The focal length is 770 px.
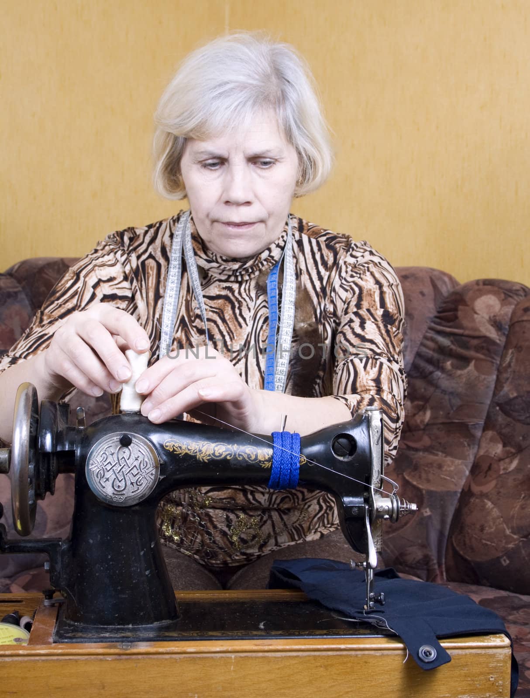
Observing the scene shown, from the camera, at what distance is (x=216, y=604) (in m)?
0.98

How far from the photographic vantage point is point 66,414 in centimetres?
93

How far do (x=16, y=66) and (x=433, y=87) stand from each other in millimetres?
1307

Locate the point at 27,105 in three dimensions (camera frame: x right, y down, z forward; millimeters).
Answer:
(-756, -777, 2457)

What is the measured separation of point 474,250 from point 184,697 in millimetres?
1851

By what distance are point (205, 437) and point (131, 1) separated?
6.95 feet

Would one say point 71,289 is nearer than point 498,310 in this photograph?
Yes

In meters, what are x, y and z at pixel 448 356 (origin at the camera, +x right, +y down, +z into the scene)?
(0.47, 0.02, 1.99)

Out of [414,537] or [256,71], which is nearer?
[256,71]

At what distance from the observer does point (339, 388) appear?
1.32 meters

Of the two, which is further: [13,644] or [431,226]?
[431,226]

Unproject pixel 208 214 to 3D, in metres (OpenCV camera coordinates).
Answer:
(-0.10, -0.24, 1.37)

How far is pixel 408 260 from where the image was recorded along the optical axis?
2.48 m

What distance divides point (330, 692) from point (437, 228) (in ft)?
6.04

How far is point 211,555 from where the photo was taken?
1372 mm

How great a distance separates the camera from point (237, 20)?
2.71m

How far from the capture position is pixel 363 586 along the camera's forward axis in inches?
39.0

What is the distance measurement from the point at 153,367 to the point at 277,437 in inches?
6.8

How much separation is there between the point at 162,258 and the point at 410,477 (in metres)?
0.86

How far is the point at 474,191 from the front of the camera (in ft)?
7.73

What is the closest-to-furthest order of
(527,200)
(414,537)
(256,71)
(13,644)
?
(13,644) → (256,71) → (414,537) → (527,200)

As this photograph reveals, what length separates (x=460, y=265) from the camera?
2396 millimetres

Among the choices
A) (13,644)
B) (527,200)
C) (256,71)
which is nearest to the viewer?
(13,644)
